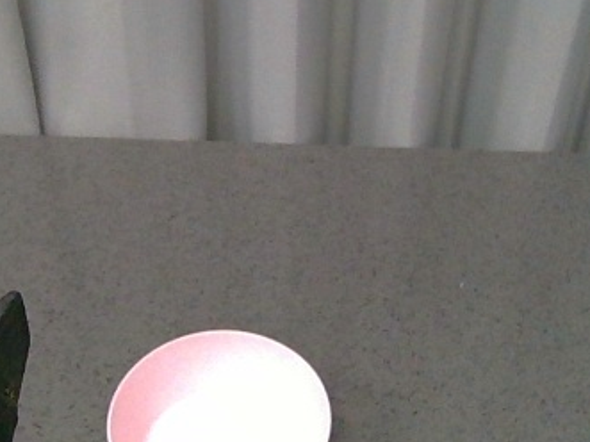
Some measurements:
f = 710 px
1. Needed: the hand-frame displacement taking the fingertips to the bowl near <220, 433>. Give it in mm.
left by 25, down by 291 and forward by 207
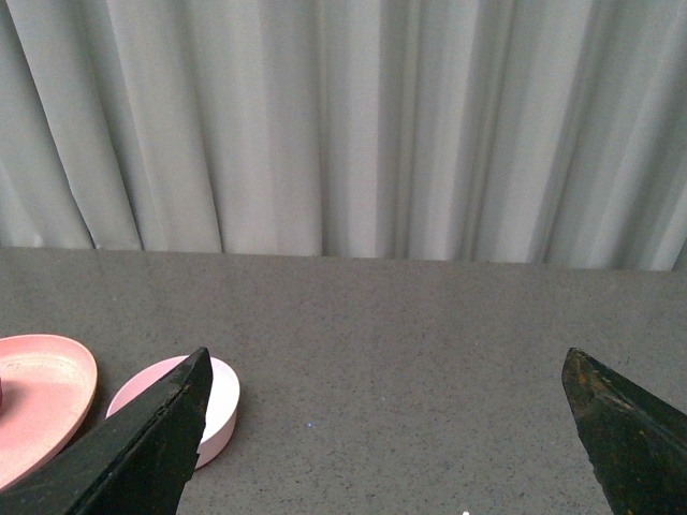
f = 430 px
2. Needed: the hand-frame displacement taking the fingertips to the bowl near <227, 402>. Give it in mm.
left by 126, down by 267 and forward by 224
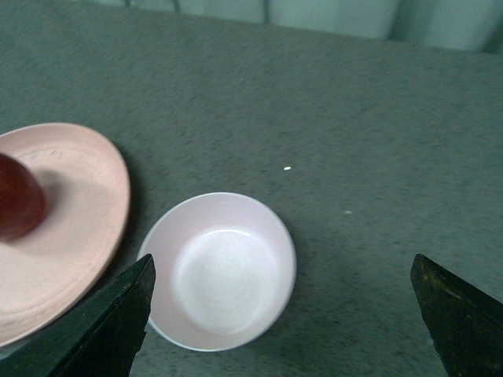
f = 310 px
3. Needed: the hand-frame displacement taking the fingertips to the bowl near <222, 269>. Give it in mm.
left by 34, down by 125 and forward by 126
